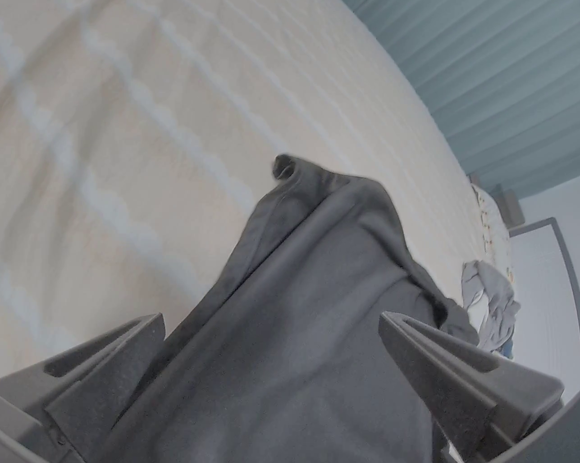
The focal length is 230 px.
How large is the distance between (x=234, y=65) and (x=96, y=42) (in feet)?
0.457

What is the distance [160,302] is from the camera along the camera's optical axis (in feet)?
0.415

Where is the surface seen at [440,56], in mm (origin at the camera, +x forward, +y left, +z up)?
(979, -882, 957)

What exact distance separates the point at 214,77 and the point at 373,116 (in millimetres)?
331

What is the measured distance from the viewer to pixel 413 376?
71 mm

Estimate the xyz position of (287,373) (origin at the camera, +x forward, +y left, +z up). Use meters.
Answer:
(0.164, 0.001, -0.107)

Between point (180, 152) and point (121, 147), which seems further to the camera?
point (180, 152)

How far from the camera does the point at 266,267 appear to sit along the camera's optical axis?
173mm

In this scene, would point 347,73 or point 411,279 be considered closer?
point 411,279

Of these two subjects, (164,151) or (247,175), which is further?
(247,175)

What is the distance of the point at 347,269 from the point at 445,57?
149.8 cm

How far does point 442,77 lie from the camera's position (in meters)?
1.057

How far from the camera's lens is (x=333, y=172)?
25.7 centimetres

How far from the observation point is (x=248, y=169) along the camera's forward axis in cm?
19.0

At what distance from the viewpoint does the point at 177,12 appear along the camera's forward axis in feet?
0.558

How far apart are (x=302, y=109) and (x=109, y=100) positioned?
209mm

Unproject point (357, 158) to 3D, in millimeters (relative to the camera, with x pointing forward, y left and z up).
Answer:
(313, -96, 101)

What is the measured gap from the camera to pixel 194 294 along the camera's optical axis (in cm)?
14.1

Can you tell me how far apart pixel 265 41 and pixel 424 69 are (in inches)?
52.94

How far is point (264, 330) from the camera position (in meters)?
0.160

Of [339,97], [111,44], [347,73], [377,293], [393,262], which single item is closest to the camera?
[111,44]

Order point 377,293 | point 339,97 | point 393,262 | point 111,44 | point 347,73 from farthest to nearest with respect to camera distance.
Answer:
point 347,73 > point 339,97 > point 393,262 > point 377,293 > point 111,44

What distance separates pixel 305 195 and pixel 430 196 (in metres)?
0.427
